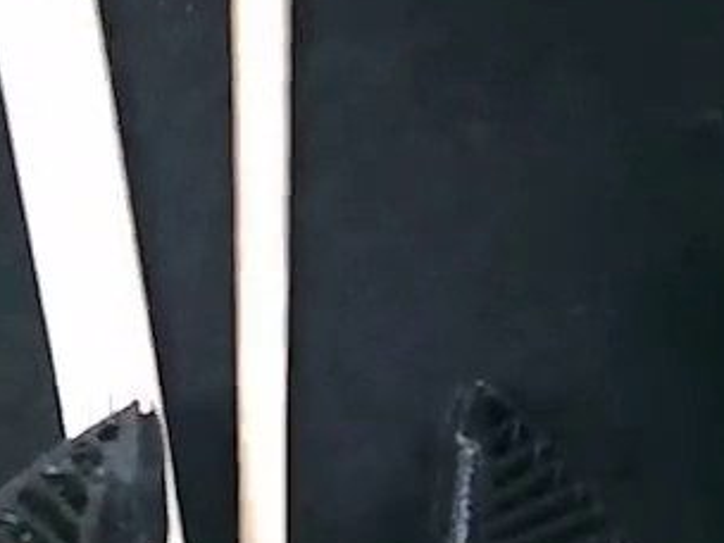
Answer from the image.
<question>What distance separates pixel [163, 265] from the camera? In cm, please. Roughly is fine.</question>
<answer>around 13 cm</answer>
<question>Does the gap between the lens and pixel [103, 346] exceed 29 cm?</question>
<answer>no</answer>
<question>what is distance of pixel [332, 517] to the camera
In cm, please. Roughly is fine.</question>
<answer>around 14 cm</answer>
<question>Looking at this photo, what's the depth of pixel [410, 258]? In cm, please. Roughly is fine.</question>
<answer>around 14 cm</answer>
